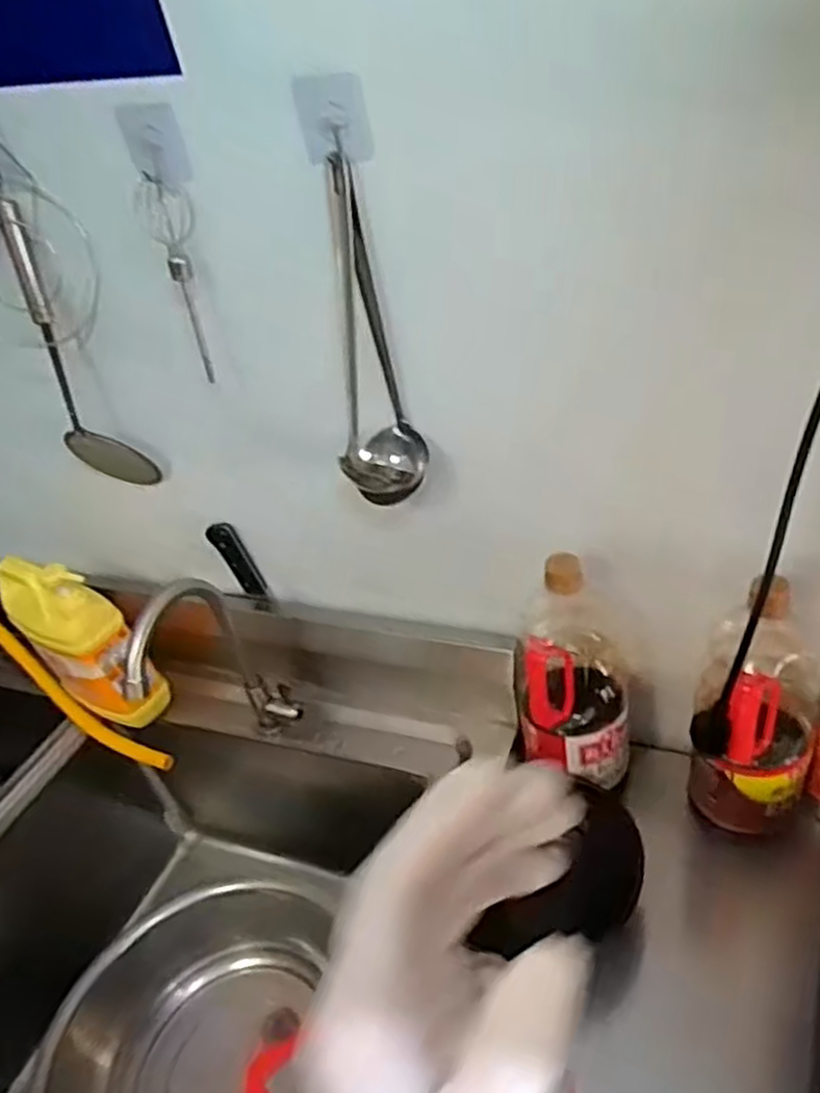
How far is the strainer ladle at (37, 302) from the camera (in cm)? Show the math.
Edge pixels: (0, 202), (150, 486)
Actual size ~ 32.9 cm
Size in the image = sqrt((150 - 0)**2 + (486 - 202)**2) = 321 px
Focal length ~ 780 px
Depth = focal length * actual size / size in the image = 780 * 32.9 / 321 = 79.9 cm
